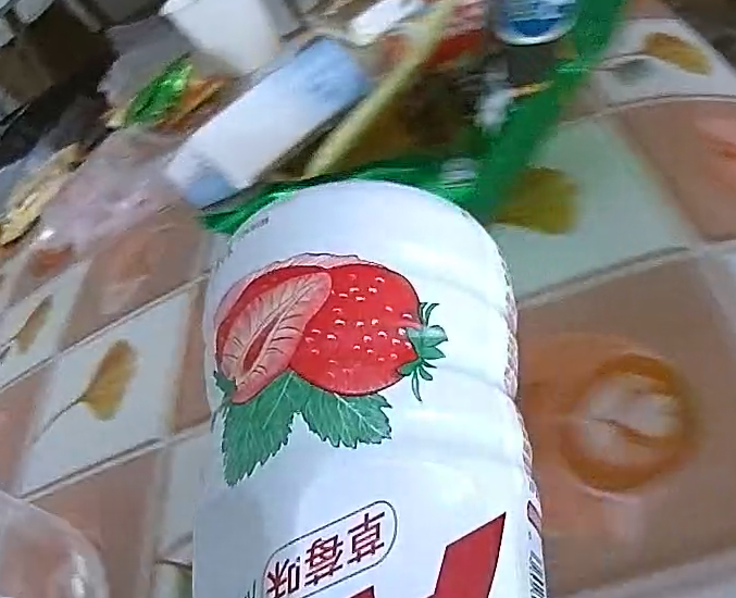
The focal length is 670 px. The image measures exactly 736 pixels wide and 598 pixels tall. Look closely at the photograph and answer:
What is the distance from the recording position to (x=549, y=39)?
20.5 cm

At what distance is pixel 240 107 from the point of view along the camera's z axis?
0.251 metres

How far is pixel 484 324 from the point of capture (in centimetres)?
12.1

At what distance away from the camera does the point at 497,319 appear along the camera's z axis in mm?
125

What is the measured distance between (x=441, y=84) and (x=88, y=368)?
0.210 meters

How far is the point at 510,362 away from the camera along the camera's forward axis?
0.399 ft

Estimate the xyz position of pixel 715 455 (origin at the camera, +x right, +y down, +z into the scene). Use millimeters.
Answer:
(84, 34, 142)

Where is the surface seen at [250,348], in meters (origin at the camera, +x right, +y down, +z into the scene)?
(-0.021, 0.008, 0.116)

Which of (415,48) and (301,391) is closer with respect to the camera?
(301,391)

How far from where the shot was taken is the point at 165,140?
0.401m

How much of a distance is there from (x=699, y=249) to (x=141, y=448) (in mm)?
212

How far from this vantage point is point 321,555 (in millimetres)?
87

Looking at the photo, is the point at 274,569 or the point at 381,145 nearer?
the point at 274,569

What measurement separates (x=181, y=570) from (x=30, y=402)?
0.584 ft

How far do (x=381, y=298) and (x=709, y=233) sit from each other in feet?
0.439

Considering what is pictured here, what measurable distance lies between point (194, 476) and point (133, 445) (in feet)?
0.145

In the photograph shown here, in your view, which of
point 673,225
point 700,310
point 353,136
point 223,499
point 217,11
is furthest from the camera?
point 217,11

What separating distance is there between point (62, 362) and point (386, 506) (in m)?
0.292

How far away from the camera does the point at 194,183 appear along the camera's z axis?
0.276 metres

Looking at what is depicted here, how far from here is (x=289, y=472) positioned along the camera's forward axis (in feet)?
0.317

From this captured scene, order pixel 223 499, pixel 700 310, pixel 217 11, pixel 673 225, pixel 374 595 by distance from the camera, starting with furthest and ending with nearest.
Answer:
1. pixel 217 11
2. pixel 673 225
3. pixel 700 310
4. pixel 223 499
5. pixel 374 595

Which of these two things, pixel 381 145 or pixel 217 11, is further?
pixel 217 11

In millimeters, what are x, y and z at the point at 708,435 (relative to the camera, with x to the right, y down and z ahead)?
(83, 30, 147)
